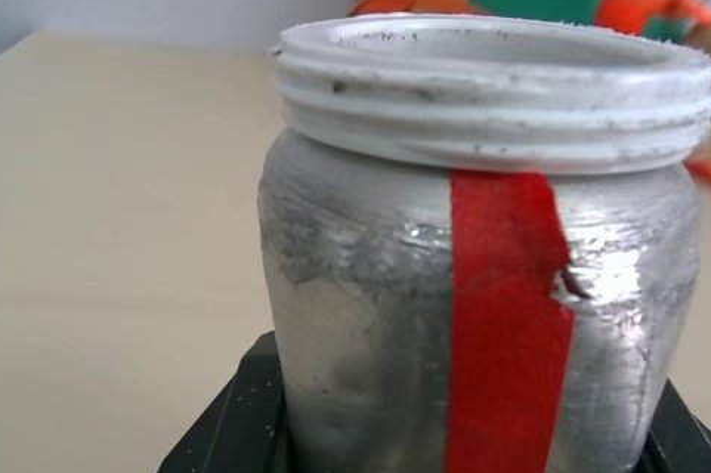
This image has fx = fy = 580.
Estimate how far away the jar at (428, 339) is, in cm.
6.0
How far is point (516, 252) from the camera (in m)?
0.053
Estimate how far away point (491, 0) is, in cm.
41.0
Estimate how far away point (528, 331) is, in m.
0.054
